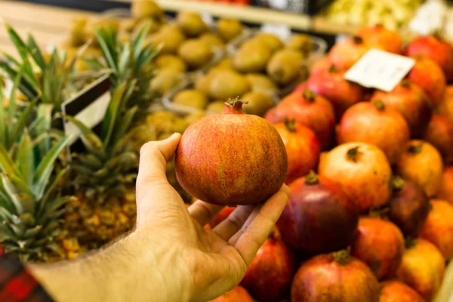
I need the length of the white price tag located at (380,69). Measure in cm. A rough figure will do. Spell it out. nine centimetres
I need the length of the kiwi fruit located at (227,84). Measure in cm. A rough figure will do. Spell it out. six centimetres
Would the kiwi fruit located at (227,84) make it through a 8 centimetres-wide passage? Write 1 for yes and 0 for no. 1
